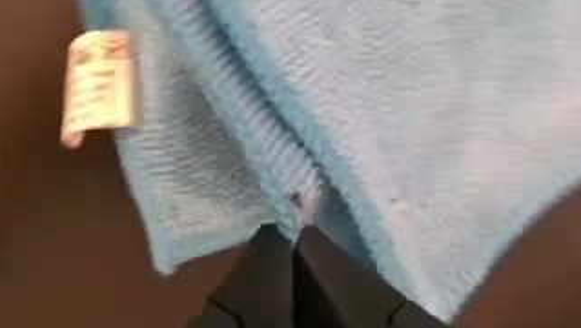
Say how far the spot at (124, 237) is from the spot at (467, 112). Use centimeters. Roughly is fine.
9

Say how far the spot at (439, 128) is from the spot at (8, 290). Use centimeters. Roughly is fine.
12

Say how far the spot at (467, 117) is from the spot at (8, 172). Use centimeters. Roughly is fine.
11

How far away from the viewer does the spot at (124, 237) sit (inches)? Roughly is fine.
6

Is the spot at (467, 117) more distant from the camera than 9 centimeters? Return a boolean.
true

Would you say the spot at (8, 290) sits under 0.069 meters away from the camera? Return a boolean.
false

